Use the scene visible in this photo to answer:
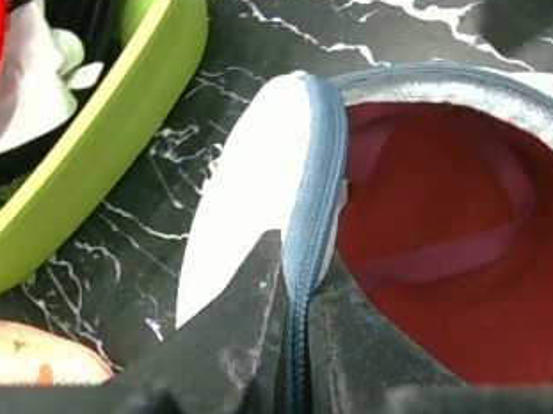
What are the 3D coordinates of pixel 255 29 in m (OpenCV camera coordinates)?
(-0.012, -0.103, 0.441)

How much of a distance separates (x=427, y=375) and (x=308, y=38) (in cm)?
36.1

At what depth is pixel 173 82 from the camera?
1.390ft

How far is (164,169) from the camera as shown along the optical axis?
44.4 centimetres

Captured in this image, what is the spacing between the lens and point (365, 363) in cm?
8.4

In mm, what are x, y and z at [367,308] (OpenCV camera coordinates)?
(12, 13, 103)

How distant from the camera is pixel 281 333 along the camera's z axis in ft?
0.337

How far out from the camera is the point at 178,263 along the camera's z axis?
0.423 meters

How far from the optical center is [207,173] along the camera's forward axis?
0.429 meters

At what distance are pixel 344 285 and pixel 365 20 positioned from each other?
32.4 centimetres

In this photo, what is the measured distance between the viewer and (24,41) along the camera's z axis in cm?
38.8

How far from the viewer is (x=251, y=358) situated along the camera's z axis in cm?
8.7

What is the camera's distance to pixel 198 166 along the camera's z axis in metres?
0.434

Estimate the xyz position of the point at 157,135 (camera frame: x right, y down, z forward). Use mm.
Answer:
(-69, -42, 451)

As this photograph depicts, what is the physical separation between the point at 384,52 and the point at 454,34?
38 mm
